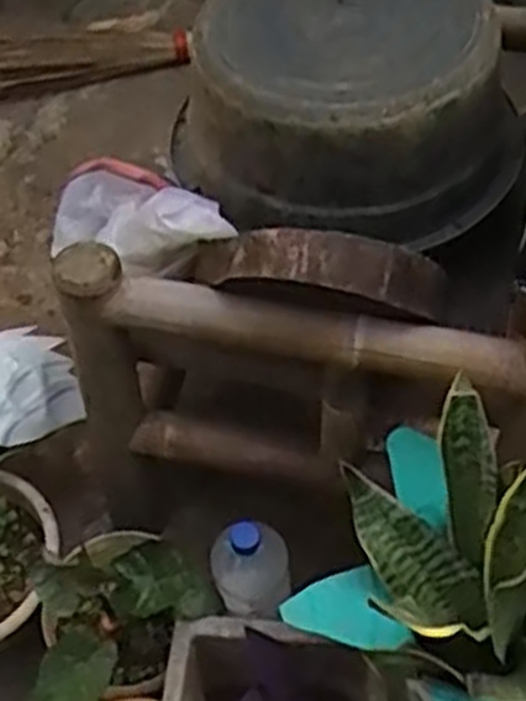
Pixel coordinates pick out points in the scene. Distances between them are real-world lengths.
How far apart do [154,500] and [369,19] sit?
0.713 meters

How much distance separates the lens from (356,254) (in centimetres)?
86.3

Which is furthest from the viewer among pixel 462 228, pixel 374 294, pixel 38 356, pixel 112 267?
pixel 38 356

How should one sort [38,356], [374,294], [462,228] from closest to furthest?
[374,294] < [462,228] < [38,356]

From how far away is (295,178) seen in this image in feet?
3.367

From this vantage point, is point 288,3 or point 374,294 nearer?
point 374,294

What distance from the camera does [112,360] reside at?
1.122 metres

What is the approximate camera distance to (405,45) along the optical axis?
1036 millimetres

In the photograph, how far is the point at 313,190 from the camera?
103.4 centimetres

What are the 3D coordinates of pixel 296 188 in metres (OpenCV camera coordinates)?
(0.036, -0.175, 1.038)

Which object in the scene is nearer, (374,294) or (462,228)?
(374,294)

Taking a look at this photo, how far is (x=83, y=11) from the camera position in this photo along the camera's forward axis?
217.9cm

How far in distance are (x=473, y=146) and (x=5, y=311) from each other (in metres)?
0.889

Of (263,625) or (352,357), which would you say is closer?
(352,357)

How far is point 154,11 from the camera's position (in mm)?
2190

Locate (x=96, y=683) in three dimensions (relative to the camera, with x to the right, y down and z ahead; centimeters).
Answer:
(-16.6, 33.3, 96.9)

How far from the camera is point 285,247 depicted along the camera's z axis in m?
0.859

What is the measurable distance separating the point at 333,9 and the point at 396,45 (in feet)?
0.264

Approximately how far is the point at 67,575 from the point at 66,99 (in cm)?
126.9

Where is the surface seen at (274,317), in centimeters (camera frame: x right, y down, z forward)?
(1.1, -3.2, 94.3)

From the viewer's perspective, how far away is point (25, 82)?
77.71 inches

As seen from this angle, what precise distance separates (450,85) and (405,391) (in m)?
0.319

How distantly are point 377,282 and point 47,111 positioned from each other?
4.199 feet
